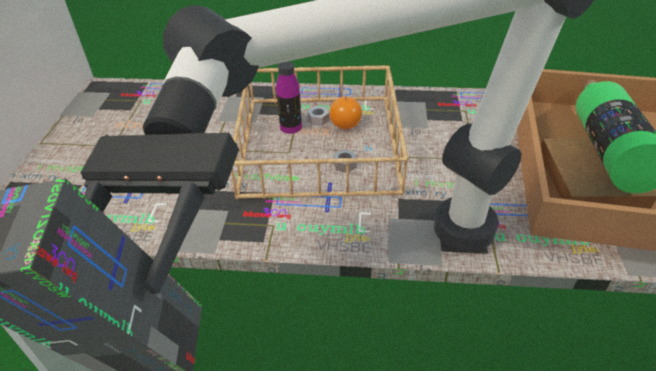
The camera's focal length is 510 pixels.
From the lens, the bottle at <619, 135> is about 785 millimetres away.
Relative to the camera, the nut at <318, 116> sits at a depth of 1021 millimetres.
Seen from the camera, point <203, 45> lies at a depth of 495 millimetres.
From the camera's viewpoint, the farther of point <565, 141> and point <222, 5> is point <222, 5>.
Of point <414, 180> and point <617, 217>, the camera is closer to point <617, 217>.
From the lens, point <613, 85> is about 914 millimetres away.
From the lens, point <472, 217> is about 754 millimetres away.
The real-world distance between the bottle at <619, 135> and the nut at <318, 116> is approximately 530 millimetres.
